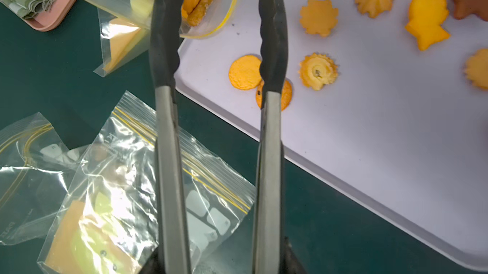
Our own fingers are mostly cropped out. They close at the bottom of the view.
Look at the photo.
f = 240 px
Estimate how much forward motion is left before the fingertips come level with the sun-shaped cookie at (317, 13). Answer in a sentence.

The approach depth from the fingertips to the sun-shaped cookie at (317, 13) is about 9.9 in.

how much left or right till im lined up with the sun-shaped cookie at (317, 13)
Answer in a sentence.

To be in line with the sun-shaped cookie at (317, 13), the fingertips should slide 4.5 in right.

